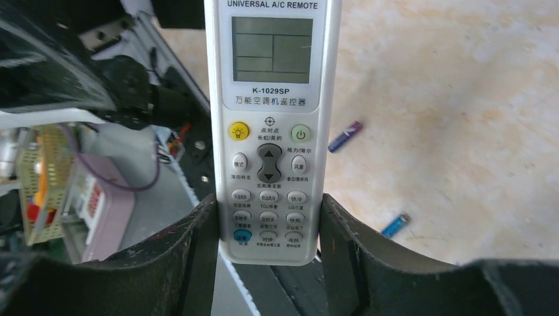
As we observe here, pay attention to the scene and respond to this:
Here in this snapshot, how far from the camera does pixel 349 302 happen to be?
79mm

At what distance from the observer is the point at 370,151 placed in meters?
0.293

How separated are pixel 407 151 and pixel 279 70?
0.679ft

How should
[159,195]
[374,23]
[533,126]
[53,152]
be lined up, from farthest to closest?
[53,152], [159,195], [374,23], [533,126]

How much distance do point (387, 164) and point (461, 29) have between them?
0.136 meters

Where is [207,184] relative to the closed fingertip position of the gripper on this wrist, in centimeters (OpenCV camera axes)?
(-10.6, 1.7, 28.4)

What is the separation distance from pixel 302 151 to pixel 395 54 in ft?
0.728

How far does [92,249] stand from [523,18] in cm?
71.6

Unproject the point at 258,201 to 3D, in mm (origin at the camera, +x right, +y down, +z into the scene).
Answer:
(-10, 19, 129)

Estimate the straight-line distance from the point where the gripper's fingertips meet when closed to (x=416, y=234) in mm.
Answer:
179

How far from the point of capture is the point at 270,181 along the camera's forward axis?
0.124m

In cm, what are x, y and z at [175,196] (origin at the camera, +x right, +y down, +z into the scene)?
(-17.8, 6.2, 48.5)

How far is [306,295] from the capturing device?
324 mm

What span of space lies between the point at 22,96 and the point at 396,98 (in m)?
0.284

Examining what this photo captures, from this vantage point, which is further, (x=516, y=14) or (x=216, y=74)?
(x=516, y=14)

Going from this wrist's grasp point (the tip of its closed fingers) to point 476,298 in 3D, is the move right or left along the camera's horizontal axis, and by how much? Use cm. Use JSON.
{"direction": "right", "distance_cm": 2.8}

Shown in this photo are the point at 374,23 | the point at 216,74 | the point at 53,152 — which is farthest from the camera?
the point at 53,152

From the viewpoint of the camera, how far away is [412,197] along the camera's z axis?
26.7 cm

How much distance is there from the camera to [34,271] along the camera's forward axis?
33 millimetres

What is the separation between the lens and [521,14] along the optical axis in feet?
0.743

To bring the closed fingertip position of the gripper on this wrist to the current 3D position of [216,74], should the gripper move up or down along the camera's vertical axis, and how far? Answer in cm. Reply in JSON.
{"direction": "up", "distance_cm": 5.3}

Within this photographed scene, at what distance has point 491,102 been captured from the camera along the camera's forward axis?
0.234 meters

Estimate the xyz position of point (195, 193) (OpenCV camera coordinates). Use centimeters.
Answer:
(-13.3, 5.2, 45.0)

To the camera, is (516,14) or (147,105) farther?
(147,105)

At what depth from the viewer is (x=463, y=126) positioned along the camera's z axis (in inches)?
9.66

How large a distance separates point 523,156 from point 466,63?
0.090m

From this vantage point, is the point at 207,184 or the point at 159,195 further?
the point at 159,195
